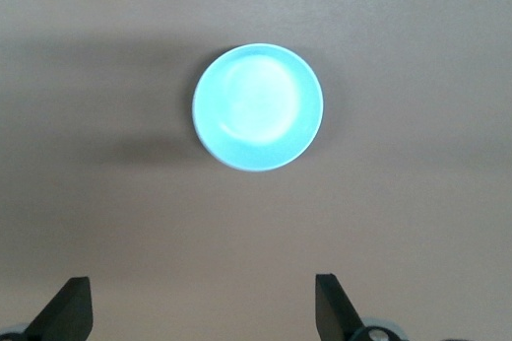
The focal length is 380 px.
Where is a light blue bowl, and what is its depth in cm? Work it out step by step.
Location: (258, 97)
Edges: (192, 107), (322, 107)
Span in the image = 322 − 192 = 130 px
True span ≈ 12.3 cm
Distance = focal length × true span / span in the image = 380 × 12.3 / 130 = 36.0 cm
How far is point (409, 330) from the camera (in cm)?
47.2
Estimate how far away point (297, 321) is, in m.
0.470
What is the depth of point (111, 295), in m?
0.462
